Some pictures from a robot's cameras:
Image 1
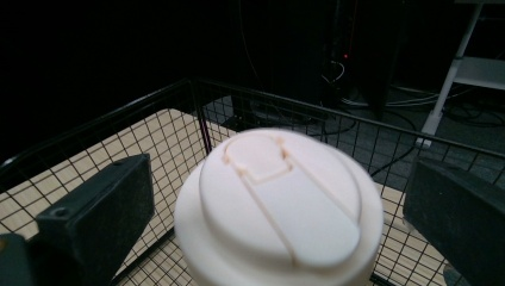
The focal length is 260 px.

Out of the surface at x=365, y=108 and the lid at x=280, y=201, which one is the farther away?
surface at x=365, y=108
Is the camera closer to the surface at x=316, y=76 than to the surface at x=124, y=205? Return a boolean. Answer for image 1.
false
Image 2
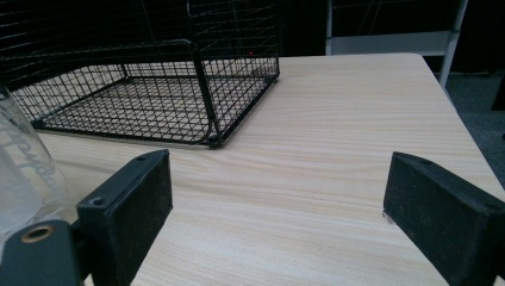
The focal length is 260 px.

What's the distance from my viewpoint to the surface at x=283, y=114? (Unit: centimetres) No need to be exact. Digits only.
31
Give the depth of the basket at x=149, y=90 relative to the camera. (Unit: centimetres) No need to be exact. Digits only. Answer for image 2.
45
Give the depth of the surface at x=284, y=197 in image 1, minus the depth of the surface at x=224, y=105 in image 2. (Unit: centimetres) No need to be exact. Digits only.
-25
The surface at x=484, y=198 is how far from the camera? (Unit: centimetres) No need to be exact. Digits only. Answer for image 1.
6
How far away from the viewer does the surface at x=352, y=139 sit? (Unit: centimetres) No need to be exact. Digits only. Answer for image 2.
24
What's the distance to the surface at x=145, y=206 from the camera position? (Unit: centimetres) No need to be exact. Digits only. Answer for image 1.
8
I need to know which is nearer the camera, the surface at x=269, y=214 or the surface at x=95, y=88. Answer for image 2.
surface at x=269, y=214
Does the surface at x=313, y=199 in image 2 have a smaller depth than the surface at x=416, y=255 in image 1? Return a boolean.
true
